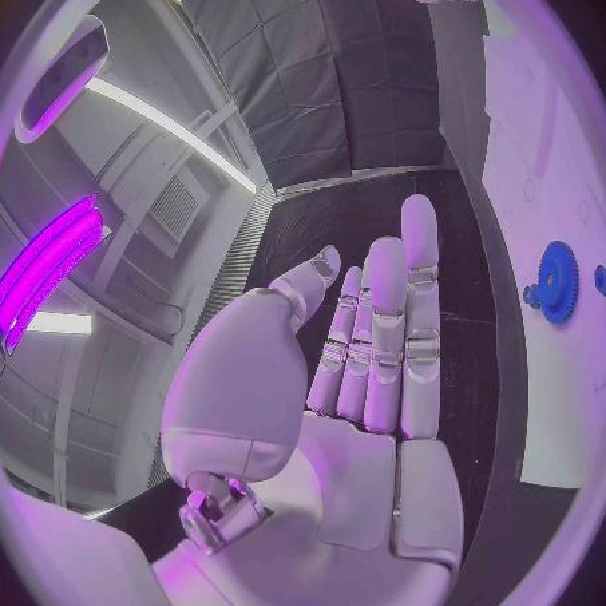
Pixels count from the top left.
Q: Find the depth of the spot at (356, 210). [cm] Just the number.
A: 96
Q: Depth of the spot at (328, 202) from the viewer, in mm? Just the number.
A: 1092
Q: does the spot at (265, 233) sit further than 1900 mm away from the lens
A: No.
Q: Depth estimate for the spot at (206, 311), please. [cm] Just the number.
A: 124
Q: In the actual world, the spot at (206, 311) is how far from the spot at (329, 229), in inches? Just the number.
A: 38
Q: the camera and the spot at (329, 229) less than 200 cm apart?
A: Yes.
